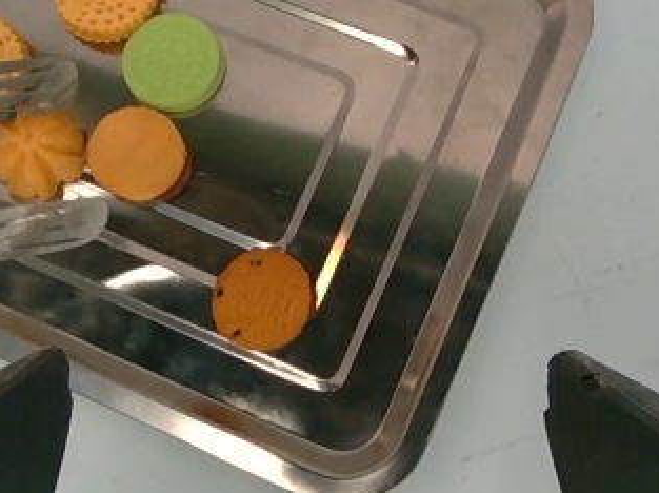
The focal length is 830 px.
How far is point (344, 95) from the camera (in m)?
0.365
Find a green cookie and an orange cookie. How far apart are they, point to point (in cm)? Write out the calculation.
Green cookie: at (171, 53), depth ≈ 36.4 cm
Orange cookie: at (266, 291), depth ≈ 34.4 cm
Difference across the image ≈ 11.3 cm
Depth difference = 36.4 − 34.4 = 2.0 cm
Total distance = √(difference across the image² + depth difference²) = √(11.3² + 2.0²) = 11.5 cm
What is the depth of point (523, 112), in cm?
35.6
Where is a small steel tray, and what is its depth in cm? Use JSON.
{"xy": [407, 36], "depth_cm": 36.7}
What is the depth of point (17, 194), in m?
0.364
